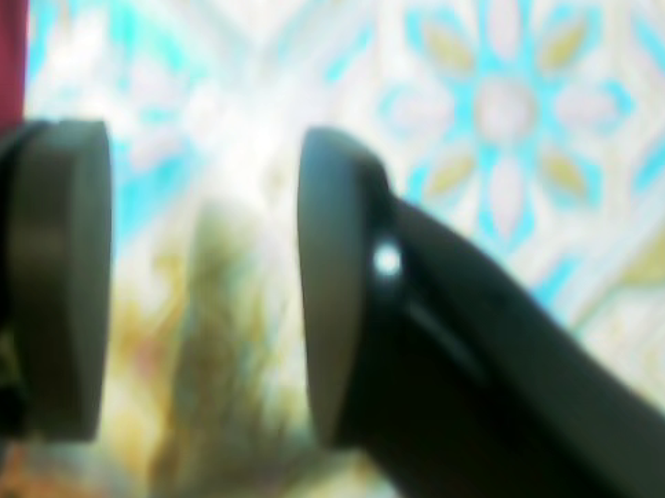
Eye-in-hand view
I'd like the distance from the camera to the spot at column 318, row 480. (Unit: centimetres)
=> 20.2 cm
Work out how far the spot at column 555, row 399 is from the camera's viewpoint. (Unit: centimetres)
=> 7.0 cm
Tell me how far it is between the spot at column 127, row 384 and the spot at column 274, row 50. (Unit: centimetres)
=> 9.2 cm
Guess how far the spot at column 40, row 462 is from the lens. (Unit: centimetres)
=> 18.4 cm
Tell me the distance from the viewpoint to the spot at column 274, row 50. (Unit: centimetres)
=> 18.7 cm
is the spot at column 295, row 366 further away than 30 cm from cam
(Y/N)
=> N
